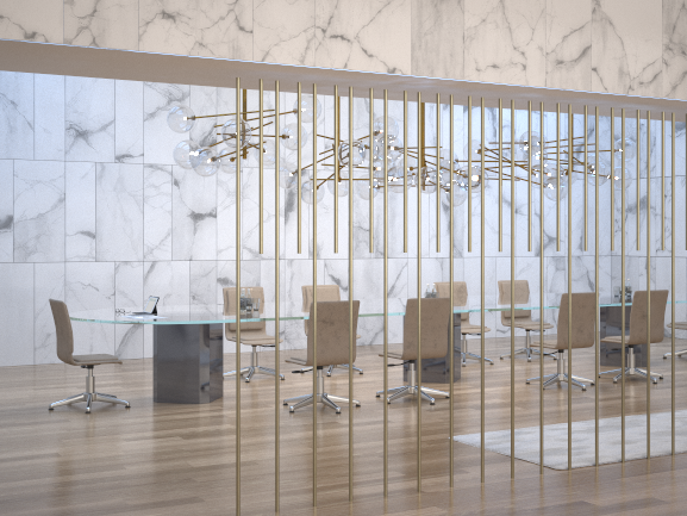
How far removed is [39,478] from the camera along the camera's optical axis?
6898mm

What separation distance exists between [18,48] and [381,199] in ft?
33.8

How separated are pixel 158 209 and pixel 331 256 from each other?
8.57ft

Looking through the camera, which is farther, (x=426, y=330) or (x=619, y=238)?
(x=619, y=238)

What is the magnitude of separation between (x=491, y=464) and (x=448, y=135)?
920 centimetres

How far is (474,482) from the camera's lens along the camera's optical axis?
6.75m

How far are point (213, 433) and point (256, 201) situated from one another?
20.7 ft

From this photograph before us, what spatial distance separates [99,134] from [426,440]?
277 inches

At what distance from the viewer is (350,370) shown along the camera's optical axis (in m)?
6.25

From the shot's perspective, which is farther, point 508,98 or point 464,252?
point 464,252

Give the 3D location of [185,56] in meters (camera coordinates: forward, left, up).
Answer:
(5.49, 0.82, 1.05)

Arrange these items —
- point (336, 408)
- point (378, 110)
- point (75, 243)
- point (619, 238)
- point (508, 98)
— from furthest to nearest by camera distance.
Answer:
point (619, 238), point (378, 110), point (75, 243), point (336, 408), point (508, 98)

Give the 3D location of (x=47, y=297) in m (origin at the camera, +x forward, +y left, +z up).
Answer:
(13.05, 3.64, -0.48)

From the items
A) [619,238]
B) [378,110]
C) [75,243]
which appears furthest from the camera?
[619,238]

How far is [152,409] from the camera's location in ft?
31.6

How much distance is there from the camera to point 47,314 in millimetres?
13055

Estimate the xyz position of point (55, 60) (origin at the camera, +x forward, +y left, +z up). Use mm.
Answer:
(5616, 1529, 1050)

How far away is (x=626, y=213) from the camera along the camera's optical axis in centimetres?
1714

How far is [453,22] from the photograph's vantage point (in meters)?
6.24

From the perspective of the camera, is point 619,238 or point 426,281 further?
point 619,238

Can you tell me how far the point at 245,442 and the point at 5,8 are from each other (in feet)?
13.4

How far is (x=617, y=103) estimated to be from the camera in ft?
24.1

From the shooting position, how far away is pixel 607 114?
807 cm
